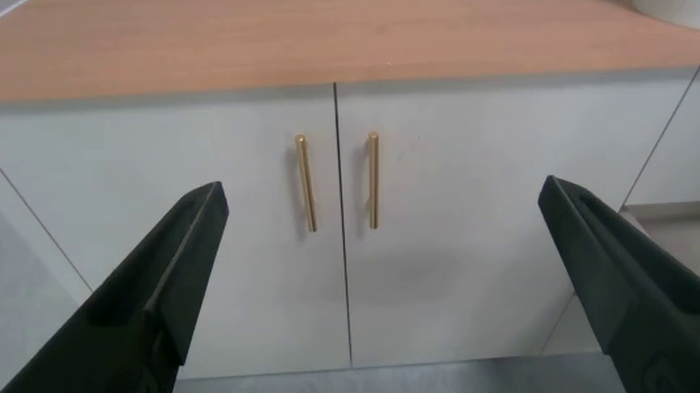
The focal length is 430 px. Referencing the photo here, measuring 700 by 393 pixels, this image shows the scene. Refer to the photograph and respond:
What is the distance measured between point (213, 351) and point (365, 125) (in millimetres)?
531

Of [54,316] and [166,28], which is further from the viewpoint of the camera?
[54,316]

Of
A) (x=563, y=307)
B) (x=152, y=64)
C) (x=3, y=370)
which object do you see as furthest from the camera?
(x=563, y=307)

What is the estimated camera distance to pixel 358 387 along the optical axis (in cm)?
89.9

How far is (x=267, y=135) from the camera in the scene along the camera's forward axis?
45.9cm

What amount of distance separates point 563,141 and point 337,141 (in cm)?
25.6

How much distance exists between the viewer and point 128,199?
0.505 m

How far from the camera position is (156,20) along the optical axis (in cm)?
45.8

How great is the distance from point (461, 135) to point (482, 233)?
18.4 centimetres

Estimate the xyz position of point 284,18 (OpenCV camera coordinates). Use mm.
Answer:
(-70, -186, 456)

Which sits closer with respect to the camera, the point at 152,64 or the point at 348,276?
the point at 152,64

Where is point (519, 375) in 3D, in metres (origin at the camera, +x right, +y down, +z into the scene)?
(0.370, 0.392, 0.919)

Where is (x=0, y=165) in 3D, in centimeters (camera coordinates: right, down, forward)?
(-37.3, -3.3, 45.7)

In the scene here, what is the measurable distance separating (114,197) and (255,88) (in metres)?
0.229

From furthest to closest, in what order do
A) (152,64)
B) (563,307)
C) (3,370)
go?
(563,307)
(3,370)
(152,64)

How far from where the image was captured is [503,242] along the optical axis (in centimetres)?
61.1

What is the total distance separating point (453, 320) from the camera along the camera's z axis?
751 millimetres

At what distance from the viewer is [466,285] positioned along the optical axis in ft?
2.224

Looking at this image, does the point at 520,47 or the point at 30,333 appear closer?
the point at 520,47

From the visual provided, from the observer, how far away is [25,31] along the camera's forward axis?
1.473ft

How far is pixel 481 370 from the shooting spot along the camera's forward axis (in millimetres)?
929

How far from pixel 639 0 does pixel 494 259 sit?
0.373 metres

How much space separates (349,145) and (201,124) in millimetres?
154
